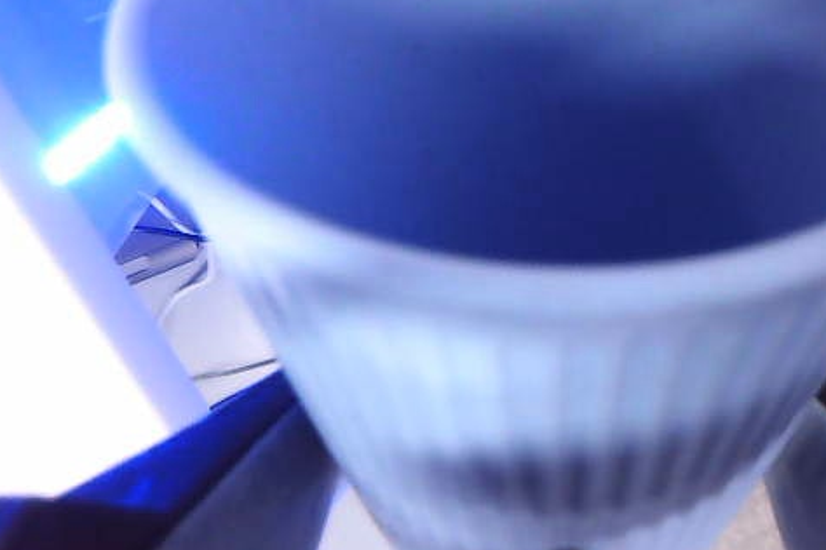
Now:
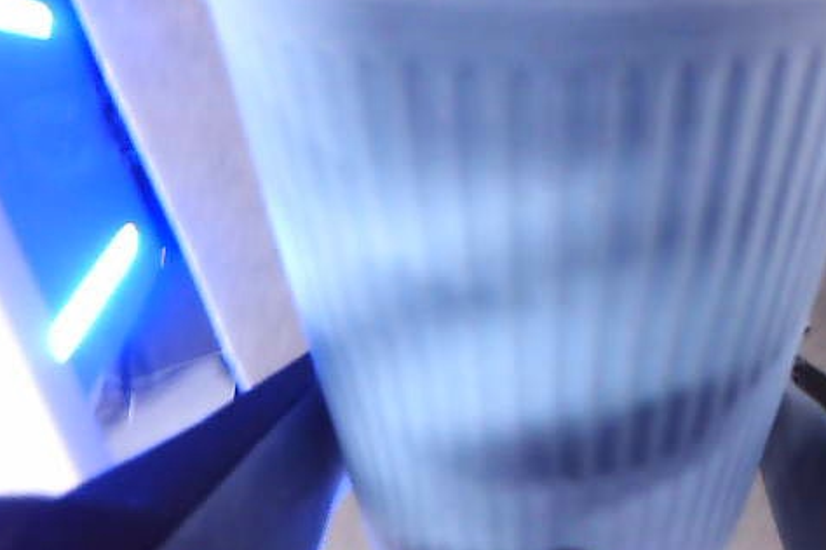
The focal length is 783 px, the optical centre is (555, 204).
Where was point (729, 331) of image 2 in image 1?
moved
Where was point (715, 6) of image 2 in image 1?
moved
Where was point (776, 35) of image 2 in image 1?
moved
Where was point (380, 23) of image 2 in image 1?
moved
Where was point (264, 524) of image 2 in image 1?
on the gripper
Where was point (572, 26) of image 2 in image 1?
moved
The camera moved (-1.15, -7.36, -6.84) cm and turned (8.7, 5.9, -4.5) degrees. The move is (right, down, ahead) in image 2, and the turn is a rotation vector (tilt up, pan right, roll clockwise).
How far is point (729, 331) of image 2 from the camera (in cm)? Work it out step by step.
Match in image 1: it moved, so can't triangulate
Estimated depth ≈ 7.8 cm
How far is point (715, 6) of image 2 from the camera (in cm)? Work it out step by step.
Match in image 1: it moved, so can't triangulate
Estimated depth ≈ 5.7 cm
